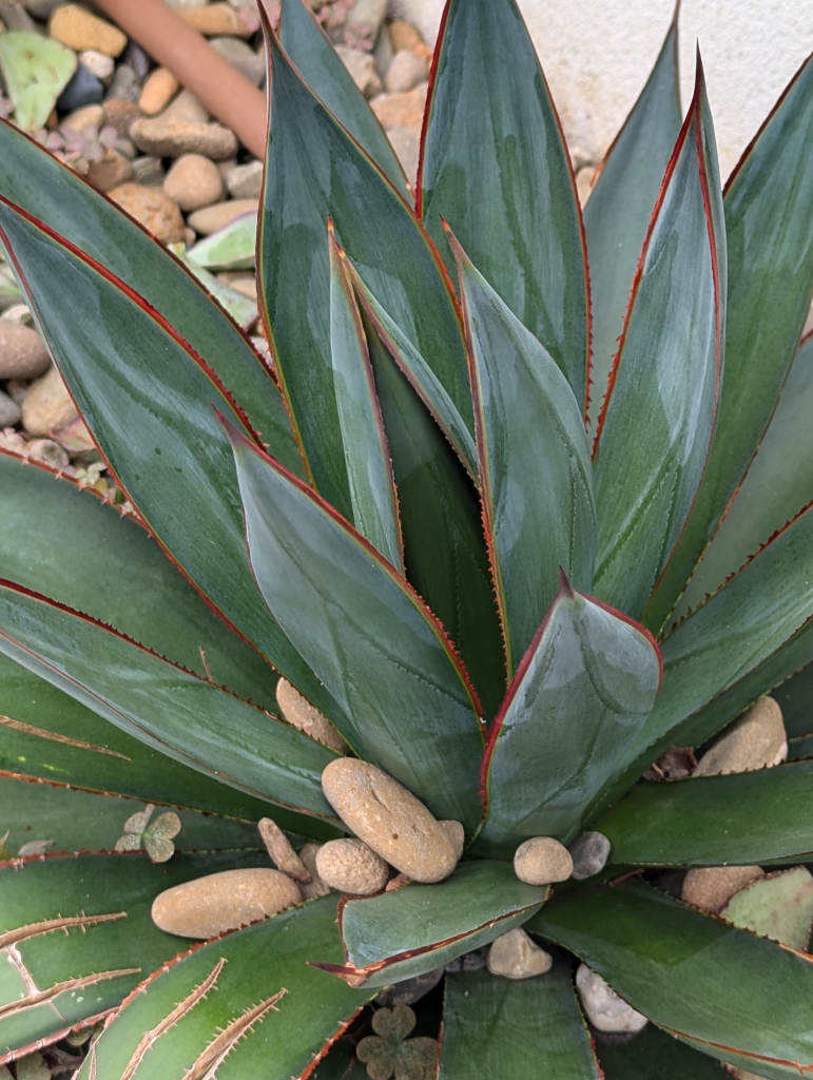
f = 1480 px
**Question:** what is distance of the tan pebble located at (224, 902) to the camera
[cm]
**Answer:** 64.7 cm

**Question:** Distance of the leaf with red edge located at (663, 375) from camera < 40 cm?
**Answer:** no

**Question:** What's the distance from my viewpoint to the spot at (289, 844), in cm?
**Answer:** 67.9 cm

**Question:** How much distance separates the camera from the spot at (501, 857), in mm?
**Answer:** 640 mm

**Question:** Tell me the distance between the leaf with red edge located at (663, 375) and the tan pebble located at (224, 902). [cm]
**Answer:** 29.3 cm

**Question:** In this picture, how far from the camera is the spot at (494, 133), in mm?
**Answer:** 667 mm

